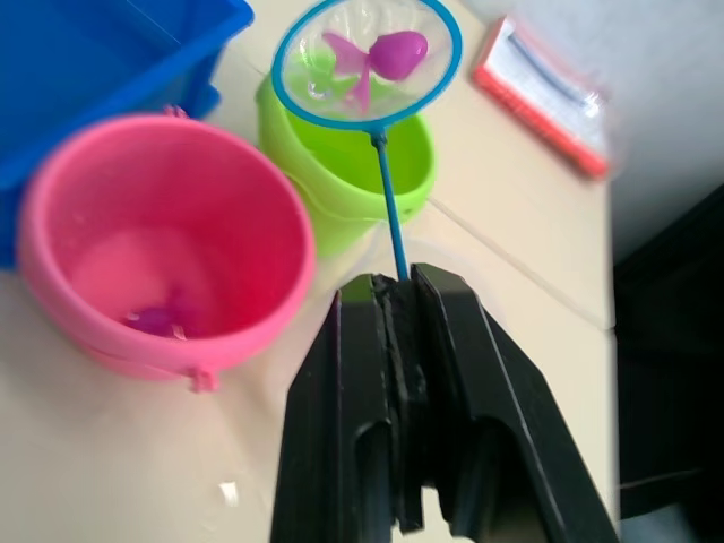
* **the spot at (170,240) distance from viewpoint:** 0.249 metres
* **the spot at (208,472) distance from viewpoint:** 0.224 metres
* **camera range to the spot at (594,293):** 0.463 metres
